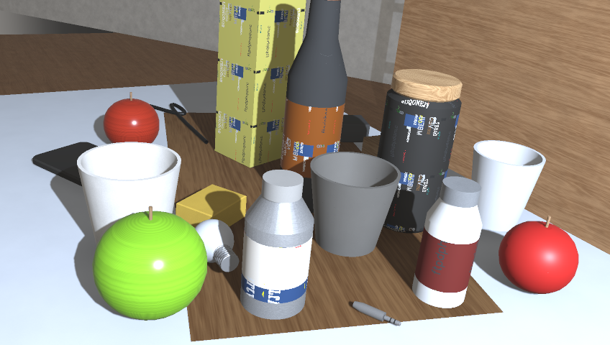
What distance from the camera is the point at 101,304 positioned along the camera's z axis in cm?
44.4

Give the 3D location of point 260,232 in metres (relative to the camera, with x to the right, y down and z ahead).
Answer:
(-0.032, 0.043, 0.420)

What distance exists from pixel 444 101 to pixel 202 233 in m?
0.247

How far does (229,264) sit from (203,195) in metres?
0.116

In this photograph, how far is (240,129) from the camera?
2.290 feet

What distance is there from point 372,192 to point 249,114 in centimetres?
23.2

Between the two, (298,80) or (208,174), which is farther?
(208,174)

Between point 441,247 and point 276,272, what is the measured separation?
0.436 feet

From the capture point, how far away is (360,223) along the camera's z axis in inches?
20.45

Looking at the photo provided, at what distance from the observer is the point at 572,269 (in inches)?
19.15

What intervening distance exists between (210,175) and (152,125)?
0.098m

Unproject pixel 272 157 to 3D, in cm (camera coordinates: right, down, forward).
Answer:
(-4.0, -1.8, 72.9)

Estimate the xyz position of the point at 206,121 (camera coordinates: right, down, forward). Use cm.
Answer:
(-14.1, -7.3, 84.1)

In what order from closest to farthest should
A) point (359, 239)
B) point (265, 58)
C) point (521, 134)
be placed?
point (359, 239) < point (265, 58) < point (521, 134)

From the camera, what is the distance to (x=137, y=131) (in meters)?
0.690

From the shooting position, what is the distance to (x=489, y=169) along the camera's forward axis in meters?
0.588

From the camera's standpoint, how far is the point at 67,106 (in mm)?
848

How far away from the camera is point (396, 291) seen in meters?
0.496

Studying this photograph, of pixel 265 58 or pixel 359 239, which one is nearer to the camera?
pixel 359 239

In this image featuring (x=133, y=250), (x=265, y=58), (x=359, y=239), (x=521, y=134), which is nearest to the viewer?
(x=133, y=250)

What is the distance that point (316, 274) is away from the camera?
50.9 cm

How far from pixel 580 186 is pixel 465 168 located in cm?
24.1

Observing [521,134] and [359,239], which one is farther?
[521,134]
